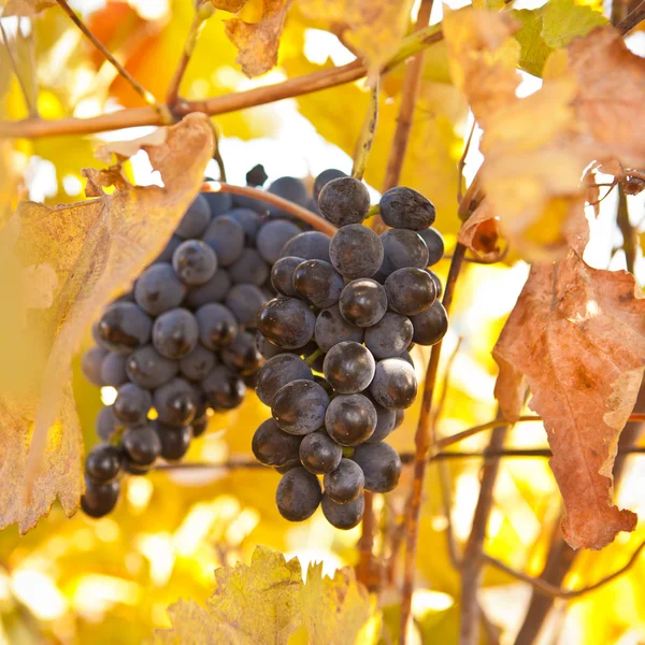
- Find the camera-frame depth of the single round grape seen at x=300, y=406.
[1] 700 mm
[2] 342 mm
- [2] 342 mm
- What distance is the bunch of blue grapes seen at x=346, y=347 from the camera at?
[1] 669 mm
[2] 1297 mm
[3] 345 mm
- [3] 345 mm
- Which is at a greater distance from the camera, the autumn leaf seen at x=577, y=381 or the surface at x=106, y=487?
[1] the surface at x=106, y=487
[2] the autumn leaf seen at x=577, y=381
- [1] the surface at x=106, y=487
